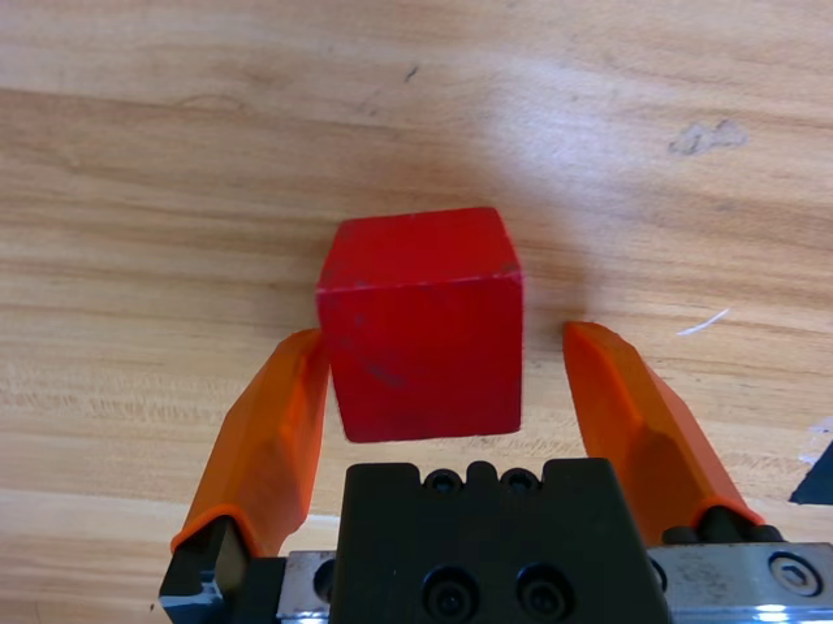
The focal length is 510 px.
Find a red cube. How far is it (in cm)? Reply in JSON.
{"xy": [421, 293], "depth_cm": 9.7}
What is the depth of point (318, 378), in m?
0.13
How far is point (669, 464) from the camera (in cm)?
9.4
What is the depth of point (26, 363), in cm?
15.7
